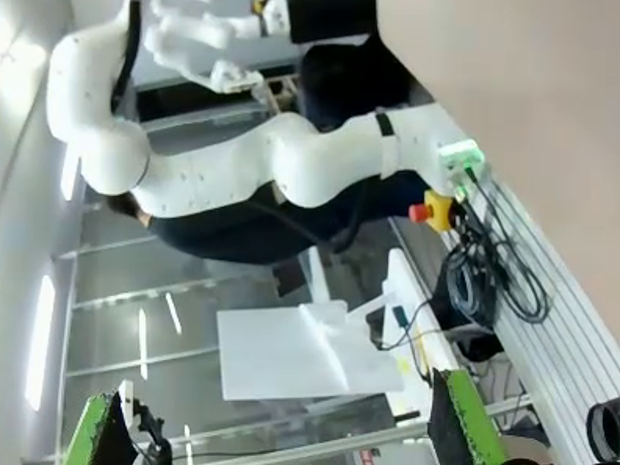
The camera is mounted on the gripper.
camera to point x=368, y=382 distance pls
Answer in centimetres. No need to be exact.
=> Seen from the camera, point x=368, y=382 lies at a depth of 125 cm.
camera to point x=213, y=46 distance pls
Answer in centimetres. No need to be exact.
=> Seen from the camera, point x=213, y=46 lies at a depth of 308 cm.
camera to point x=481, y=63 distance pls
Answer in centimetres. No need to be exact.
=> Seen from the camera, point x=481, y=63 lies at a depth of 70 cm.
